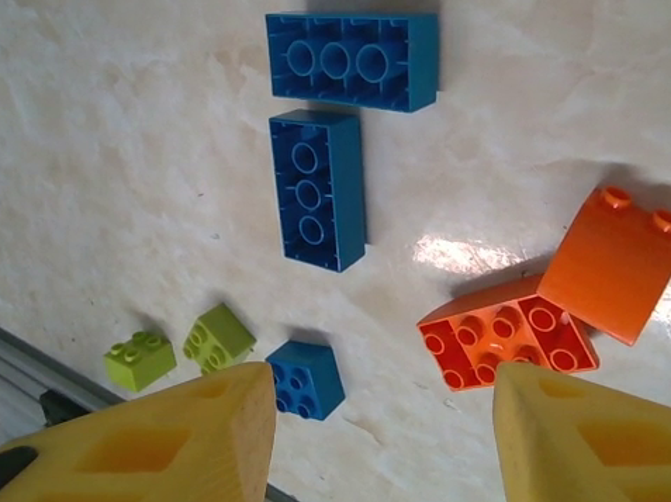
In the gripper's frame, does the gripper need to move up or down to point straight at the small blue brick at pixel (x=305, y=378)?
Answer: Down
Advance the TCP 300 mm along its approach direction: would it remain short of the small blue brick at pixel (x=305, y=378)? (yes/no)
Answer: No
